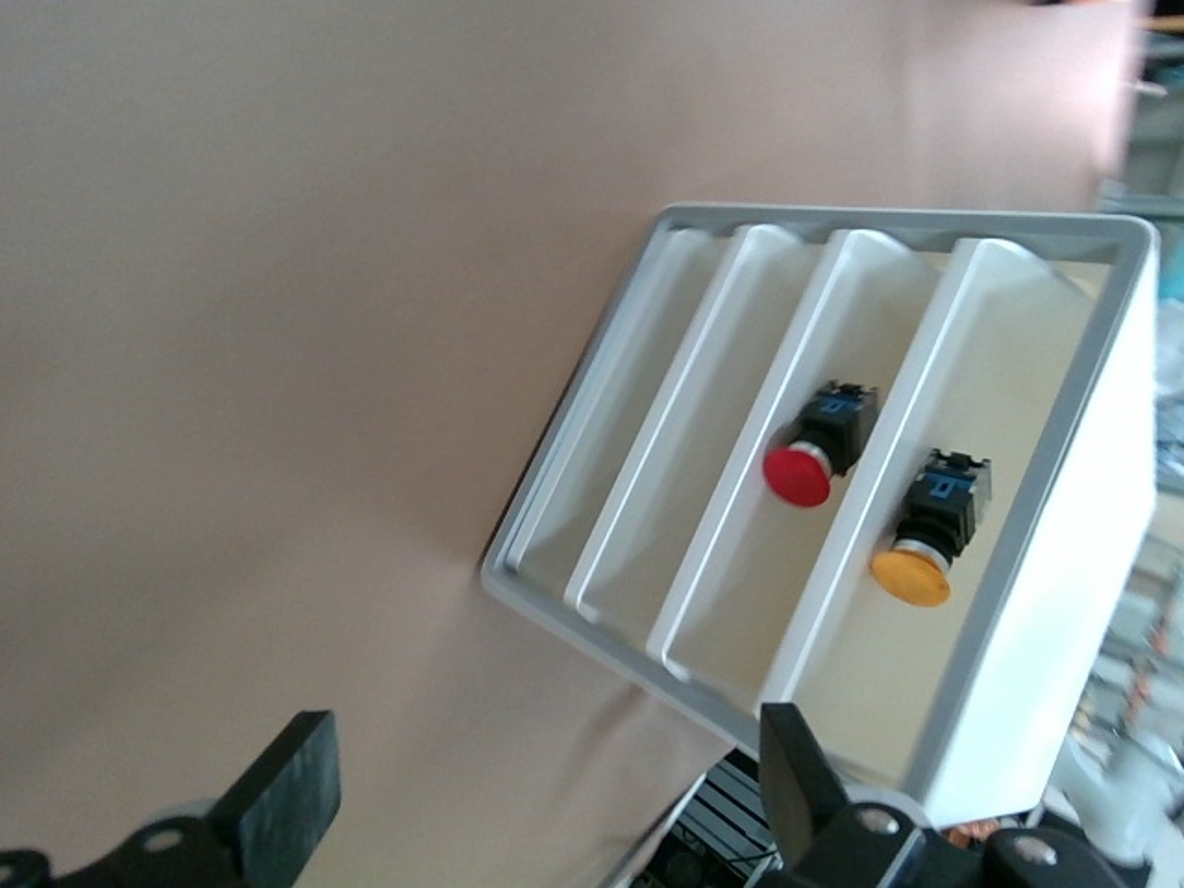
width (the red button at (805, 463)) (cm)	4
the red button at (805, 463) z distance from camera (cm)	37
